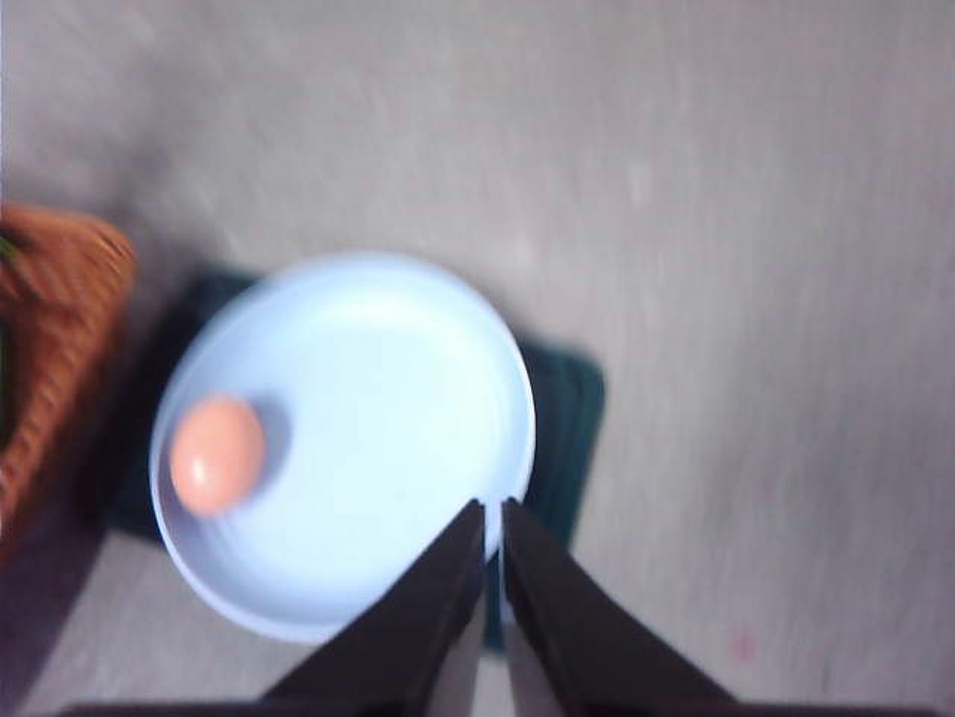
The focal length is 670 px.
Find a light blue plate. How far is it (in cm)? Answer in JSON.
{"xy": [382, 377], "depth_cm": 38.1}
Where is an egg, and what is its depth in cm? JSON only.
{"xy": [217, 456], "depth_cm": 33.0}
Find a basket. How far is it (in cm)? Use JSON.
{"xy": [64, 292], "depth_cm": 40.9}
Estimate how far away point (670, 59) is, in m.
0.481
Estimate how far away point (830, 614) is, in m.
0.321
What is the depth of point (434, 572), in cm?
9.3
